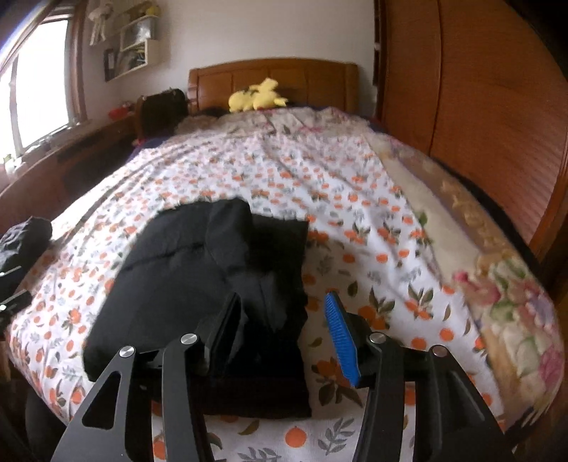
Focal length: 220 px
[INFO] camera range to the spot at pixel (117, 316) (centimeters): 18.2
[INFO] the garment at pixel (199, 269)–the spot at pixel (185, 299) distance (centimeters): 3.8
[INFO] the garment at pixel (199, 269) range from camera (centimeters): 22.4
